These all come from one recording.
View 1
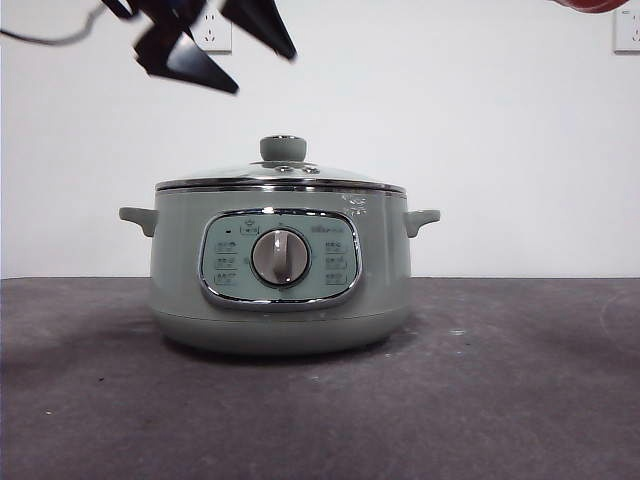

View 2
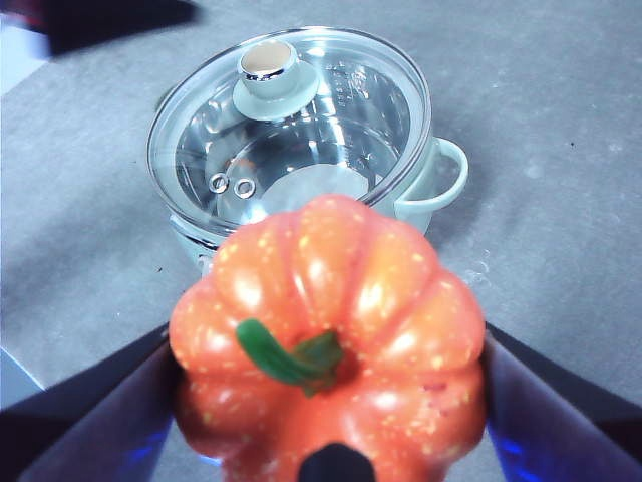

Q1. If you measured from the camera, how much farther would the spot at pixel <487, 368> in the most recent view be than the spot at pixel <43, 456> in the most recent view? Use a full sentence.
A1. The spot at pixel <487, 368> in the most recent view is 44 mm farther back.

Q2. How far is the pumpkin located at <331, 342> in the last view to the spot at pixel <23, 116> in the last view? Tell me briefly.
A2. They're about 775 mm apart.

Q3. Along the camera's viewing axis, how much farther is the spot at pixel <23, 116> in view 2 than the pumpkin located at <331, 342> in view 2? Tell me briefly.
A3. Approximately 588 mm.

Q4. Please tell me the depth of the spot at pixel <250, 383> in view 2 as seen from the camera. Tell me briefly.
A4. Somewhere near 102 mm.

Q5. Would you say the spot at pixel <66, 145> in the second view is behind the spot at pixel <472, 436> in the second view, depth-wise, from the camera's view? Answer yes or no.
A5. yes

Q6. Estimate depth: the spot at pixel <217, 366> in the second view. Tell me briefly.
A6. Its depth is about 101 mm.

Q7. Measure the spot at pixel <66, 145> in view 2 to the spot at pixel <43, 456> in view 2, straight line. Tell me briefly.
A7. Just about 661 mm.

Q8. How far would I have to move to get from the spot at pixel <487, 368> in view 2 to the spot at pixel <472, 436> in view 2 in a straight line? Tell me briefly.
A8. Best guess: 20 mm.

